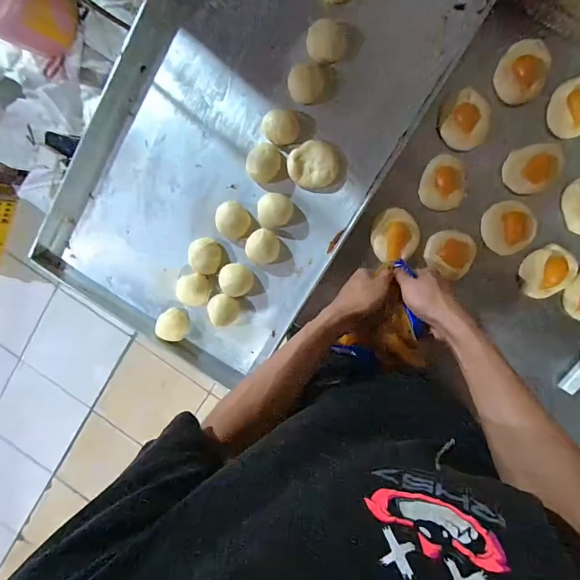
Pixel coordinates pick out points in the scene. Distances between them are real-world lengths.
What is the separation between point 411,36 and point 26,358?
1917mm

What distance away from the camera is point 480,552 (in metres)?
0.192

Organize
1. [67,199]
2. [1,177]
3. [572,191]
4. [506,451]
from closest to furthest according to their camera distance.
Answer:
[506,451] < [572,191] < [67,199] < [1,177]

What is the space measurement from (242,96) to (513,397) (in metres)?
0.556

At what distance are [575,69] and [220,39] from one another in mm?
535

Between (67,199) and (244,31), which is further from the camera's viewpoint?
(67,199)

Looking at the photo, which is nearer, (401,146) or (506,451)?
(506,451)

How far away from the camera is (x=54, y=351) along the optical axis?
157.1cm

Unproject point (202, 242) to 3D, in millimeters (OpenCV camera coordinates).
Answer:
(-144, -78, 564)

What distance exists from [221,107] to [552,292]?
0.588 meters

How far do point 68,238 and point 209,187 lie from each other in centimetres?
28.1

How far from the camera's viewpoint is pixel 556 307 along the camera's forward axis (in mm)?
519

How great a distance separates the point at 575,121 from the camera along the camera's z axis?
0.485m

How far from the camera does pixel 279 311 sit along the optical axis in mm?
578

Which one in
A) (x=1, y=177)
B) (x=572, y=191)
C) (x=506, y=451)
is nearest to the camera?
(x=506, y=451)

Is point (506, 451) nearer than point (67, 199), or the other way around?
point (506, 451)

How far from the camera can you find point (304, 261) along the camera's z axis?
0.562 meters

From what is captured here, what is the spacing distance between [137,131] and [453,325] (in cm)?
57.2

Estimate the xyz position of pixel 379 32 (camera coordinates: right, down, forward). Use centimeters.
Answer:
(13.3, -38.2, 50.8)

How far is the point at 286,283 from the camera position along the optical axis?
22.47 inches

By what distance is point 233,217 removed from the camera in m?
0.549

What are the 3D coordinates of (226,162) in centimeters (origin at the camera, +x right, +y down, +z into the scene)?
(-10.6, -21.1, 56.6)

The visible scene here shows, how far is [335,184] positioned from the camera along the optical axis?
0.537 metres
